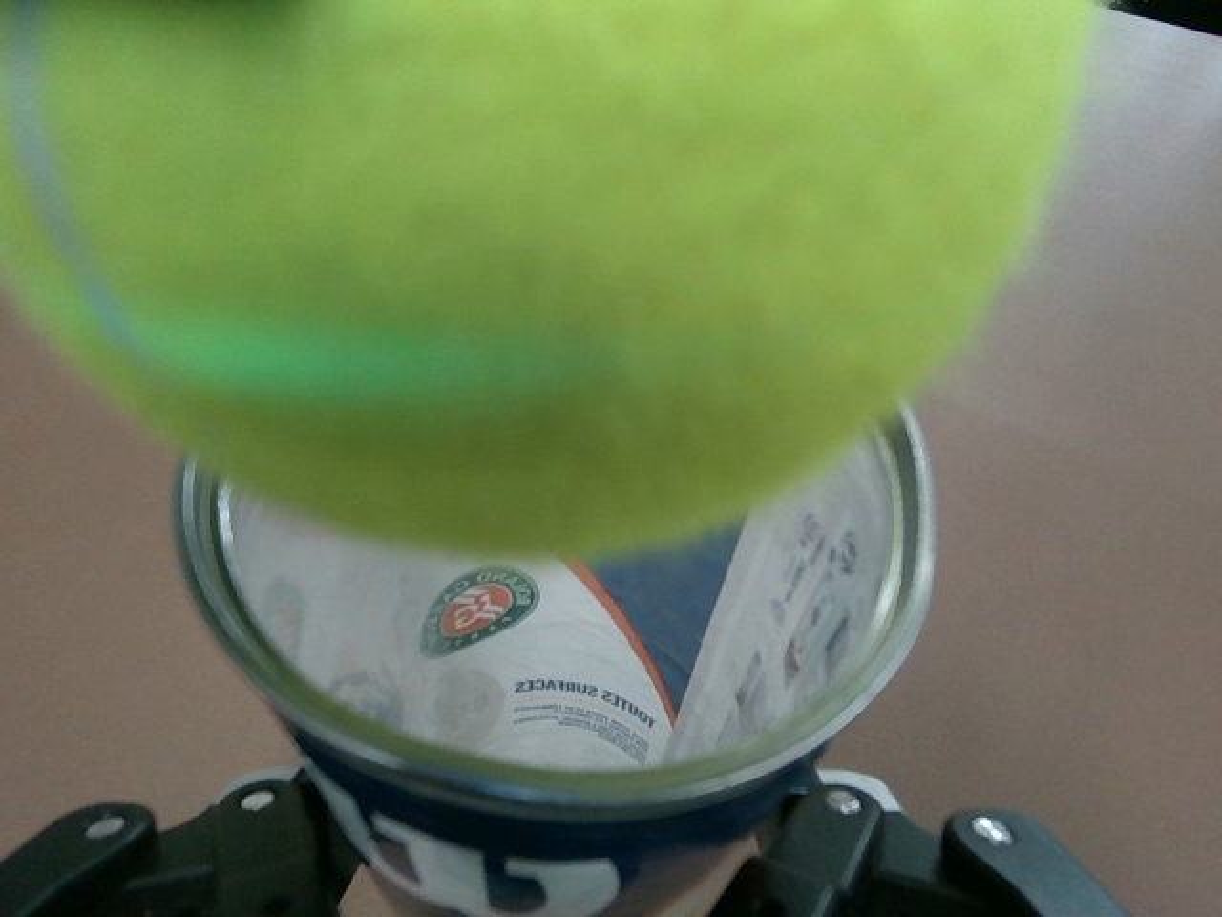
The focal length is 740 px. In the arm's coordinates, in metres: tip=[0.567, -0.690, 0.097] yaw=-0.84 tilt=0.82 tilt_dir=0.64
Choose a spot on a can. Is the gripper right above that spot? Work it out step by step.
Can: at (541, 736)
Going straight down, the gripper lands at: (570, 746)
Gap right in the picture ≈ -0.007 m
Gap up in the picture ≈ 0.007 m
Picture right, in the arm's axes = (cos(yaw), sin(yaw)) = (cos(-0.84), sin(-0.84)) = (0.667, -0.745)
Picture up, in the arm's axes = (-sin(yaw), cos(yaw)) = (0.745, 0.667)
Move = gap right × picture right + gap up × picture up = -0.007 × (0.667, -0.745) + 0.007 × (0.745, 0.667) = (0.001, 0.010) m
Goal = tip + move = (0.567, -0.690) + (0.001, 0.010) = (0.568, -0.680) m
Distance to move = √(0.001² + 0.010²) = 0.010 m
Lined up (within 0.02 m)? 0.010 < 0.02, so yes
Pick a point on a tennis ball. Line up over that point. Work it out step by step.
Tennis ball: at (482, 276)
Going straight down, the gripper lands at: (570, 746)
Gap right in the picture ≈ -0.014 m
Gap up in the picture ≈ 0.001 m
Picture right, in the arm's axes = (cos(yaw), sin(yaw)) = (cos(-0.84), sin(-0.84)) = (0.667, -0.745)
Picture up, in the arm's axes = (-sin(yaw), cos(yaw)) = (0.745, 0.667)
Move = gap right × picture right + gap up × picture up = -0.014 × (0.667, -0.745) + 0.001 × (0.745, 0.667) = (-0.009, 0.011) m
Goal = tip + move = (0.567, -0.690) + (-0.009, 0.011) = (0.558, -0.679) m
Distance to move = √((-0.009)² + 0.011²) = 0.014 m
Lined up before moving (within 0.02 m)? 0.014 < 0.02, so yes
